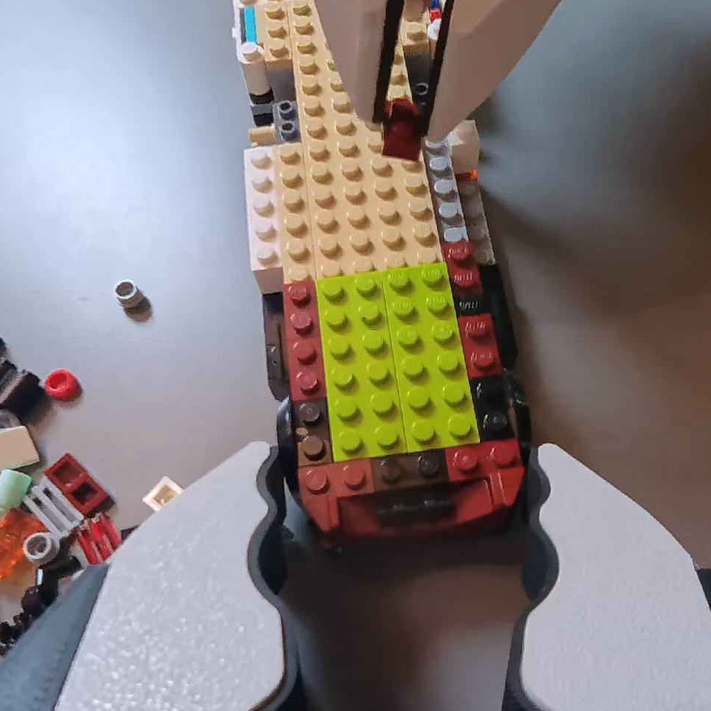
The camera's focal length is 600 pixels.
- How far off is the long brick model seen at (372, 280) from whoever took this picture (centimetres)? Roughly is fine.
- 15 cm
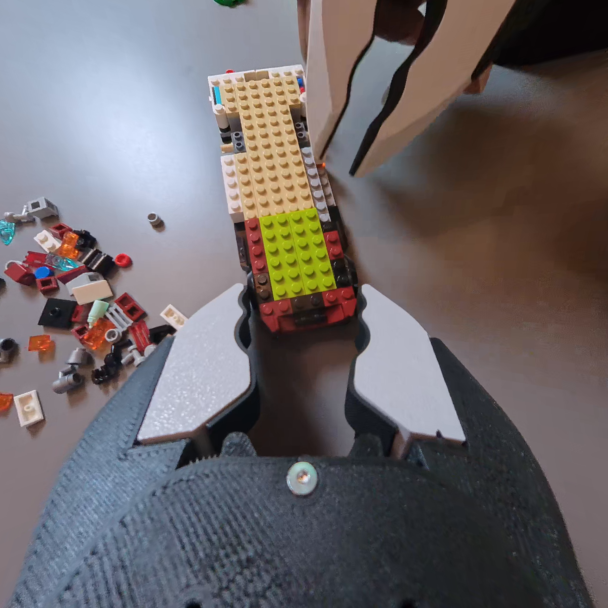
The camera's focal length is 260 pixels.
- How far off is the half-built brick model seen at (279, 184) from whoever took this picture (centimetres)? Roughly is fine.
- 15 cm
